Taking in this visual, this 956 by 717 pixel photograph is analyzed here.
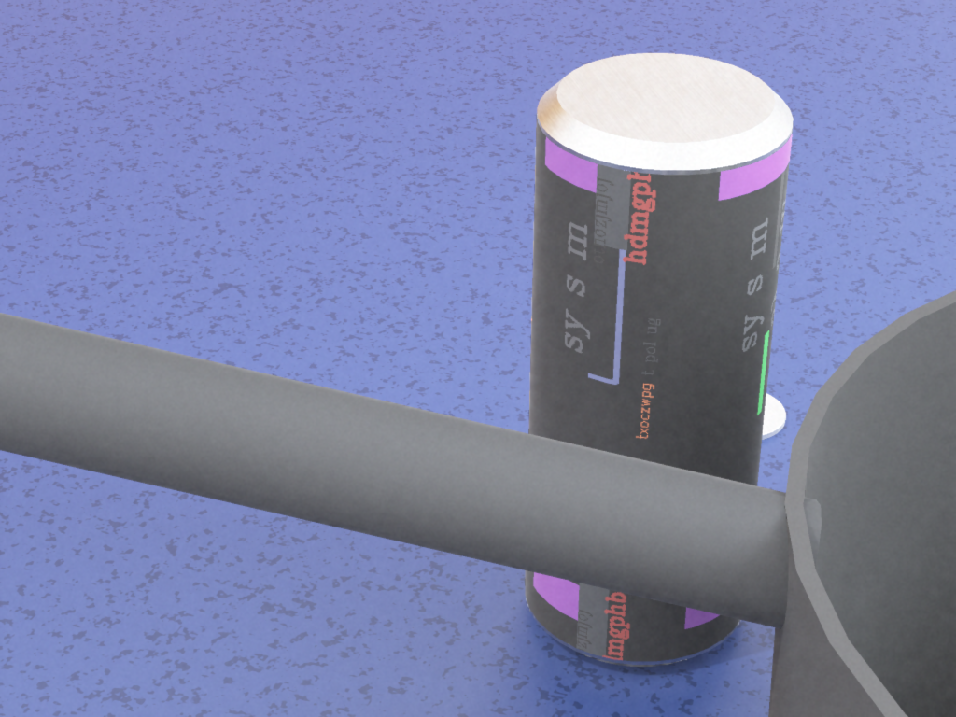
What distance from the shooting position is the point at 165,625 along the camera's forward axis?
474 mm

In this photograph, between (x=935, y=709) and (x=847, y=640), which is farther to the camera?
(x=935, y=709)

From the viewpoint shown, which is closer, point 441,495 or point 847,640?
point 847,640

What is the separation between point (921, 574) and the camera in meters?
0.411

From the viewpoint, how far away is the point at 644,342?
412 millimetres

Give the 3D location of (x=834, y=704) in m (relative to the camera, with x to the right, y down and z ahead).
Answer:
(0.053, 0.051, 0.295)

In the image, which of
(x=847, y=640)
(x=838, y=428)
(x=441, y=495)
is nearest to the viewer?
(x=847, y=640)

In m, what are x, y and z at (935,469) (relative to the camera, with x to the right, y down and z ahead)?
(0.091, 0.022, 0.397)

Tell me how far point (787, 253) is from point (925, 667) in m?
0.230

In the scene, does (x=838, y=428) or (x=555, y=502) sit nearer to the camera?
(x=555, y=502)

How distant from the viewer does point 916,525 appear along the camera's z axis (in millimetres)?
401

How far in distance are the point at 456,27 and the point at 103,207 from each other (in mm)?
195

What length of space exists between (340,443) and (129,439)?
0.034 meters

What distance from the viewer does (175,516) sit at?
20.14 inches

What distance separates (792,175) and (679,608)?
10.53 inches

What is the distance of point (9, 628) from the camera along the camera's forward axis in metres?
0.473

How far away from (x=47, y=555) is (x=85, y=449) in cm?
18.7

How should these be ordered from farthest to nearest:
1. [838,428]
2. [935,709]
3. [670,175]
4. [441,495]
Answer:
[935,709]
[670,175]
[838,428]
[441,495]

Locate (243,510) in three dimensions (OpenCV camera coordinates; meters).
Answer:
(-0.061, 0.039, 0.514)

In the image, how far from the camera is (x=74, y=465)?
0.325m

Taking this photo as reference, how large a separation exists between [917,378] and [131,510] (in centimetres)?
22.2

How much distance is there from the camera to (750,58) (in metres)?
0.768

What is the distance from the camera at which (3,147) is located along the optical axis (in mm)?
696
